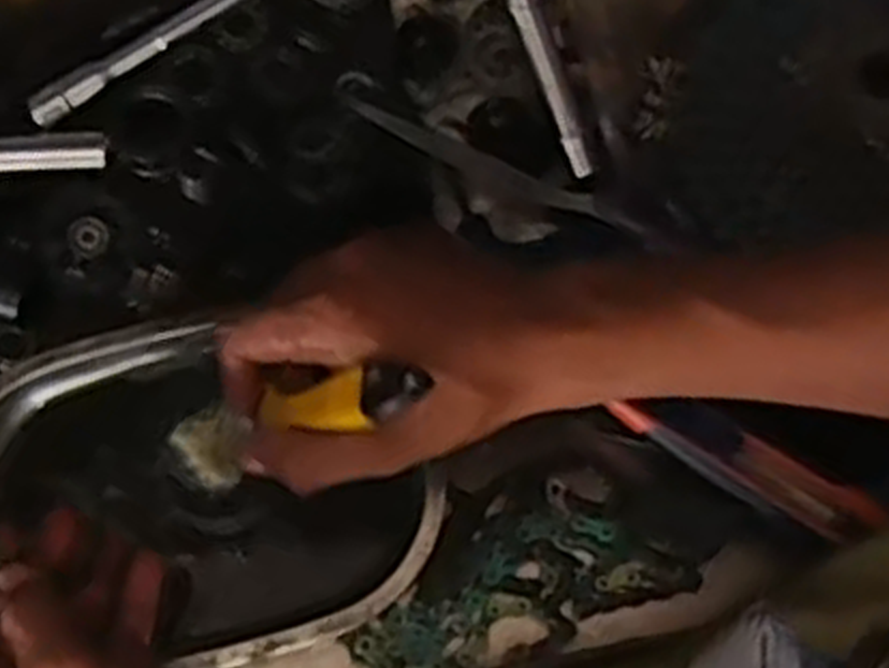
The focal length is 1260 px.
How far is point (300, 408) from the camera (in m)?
0.490
